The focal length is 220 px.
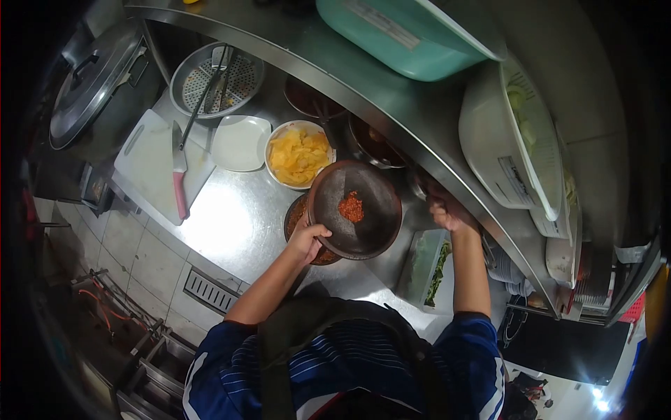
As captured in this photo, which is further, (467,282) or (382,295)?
(382,295)

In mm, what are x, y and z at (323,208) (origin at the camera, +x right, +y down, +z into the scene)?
(-46, -9, 414)

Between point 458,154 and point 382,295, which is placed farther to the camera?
point 382,295

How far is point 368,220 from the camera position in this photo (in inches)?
17.68

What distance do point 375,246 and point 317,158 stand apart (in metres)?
0.236

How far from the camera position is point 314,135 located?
20.11 inches

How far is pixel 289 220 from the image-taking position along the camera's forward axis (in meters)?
0.500

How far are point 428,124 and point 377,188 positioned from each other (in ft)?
0.833

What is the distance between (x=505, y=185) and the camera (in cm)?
19.1

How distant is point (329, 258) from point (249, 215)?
0.223 m

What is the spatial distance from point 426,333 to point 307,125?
31.19 inches

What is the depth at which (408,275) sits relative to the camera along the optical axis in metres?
0.587

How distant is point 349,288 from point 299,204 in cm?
26.6

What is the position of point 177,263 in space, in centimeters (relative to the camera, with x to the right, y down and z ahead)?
(-122.2, 36.3, 115.1)

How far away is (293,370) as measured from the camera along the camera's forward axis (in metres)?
0.171

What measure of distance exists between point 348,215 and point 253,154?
282mm

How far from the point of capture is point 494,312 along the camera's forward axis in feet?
2.753

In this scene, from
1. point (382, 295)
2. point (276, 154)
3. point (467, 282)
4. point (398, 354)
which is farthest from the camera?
point (382, 295)

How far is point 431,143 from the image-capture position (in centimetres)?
22.1

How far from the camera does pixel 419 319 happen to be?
2.138 ft

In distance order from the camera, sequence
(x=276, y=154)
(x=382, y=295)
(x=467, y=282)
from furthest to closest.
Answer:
(x=382, y=295), (x=276, y=154), (x=467, y=282)

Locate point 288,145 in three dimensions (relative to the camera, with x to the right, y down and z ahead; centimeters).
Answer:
(-13.5, -15.4, 46.7)
